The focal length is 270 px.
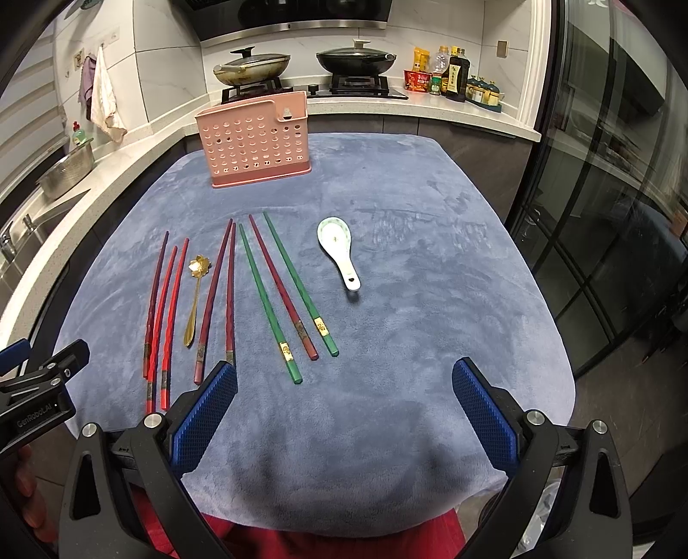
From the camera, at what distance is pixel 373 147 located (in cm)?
52.2

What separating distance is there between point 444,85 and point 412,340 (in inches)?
49.46

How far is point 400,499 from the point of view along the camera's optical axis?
5.70 inches

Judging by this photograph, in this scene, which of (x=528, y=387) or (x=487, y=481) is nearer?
(x=487, y=481)

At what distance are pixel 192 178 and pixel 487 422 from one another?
608mm

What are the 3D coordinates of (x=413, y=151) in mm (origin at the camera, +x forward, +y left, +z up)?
(520, -151, 305)

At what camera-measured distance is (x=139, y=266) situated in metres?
0.300

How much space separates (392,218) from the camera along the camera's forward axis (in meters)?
0.350

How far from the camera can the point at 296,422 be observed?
18.7cm

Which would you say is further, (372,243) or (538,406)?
(372,243)

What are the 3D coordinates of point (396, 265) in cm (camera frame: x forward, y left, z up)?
(29.3, -5.7, 2.6)

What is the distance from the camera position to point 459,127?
739 millimetres

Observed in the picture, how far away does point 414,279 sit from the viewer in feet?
0.921

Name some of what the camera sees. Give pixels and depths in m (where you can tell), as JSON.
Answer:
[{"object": "blue cloth", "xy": [409, 280], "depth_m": 0.280}, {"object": "pink holder", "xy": [254, 142], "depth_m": 0.371}, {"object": "glass doors", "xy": [611, 224]}]

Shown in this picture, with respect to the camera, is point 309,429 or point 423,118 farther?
point 423,118

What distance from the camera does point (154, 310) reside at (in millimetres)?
253

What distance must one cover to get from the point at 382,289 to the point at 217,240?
22.7cm

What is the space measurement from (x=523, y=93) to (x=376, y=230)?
3.492ft
